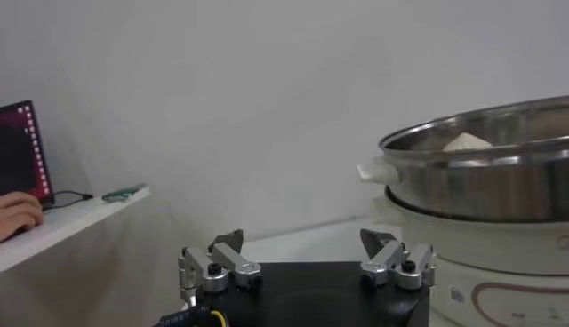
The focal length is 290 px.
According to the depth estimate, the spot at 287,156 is twenty-eight inches from the camera.
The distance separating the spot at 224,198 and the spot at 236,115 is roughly eight inches.
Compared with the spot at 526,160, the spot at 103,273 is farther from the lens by twenty-two inches.
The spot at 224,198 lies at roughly thirty inches from the camera.
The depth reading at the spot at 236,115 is twenty-eight inches.
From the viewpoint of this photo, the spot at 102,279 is thirty-three inches away.
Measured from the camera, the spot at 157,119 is twenty-nine inches away.
